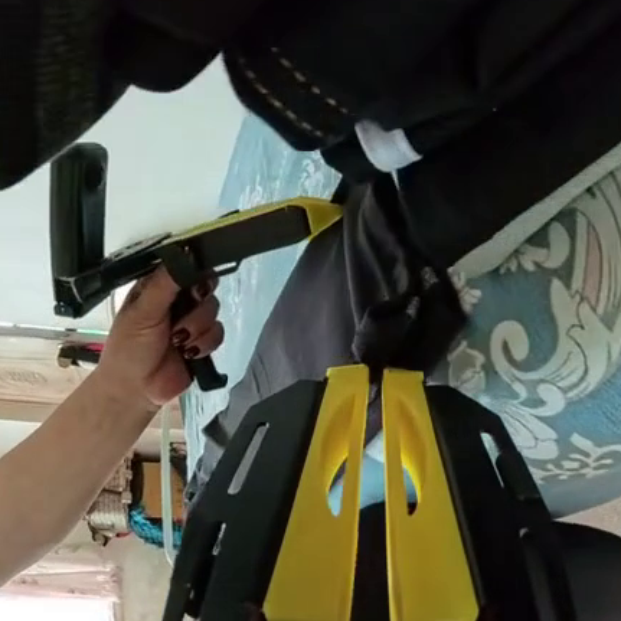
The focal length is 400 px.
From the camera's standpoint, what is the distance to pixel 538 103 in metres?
0.11

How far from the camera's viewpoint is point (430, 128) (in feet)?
0.43

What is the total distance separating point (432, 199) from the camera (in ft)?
0.49

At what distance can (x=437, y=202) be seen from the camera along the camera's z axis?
14.7 centimetres

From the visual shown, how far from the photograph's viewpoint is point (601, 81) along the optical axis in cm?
9.4

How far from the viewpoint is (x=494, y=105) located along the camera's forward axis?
118 millimetres

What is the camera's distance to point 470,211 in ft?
0.45
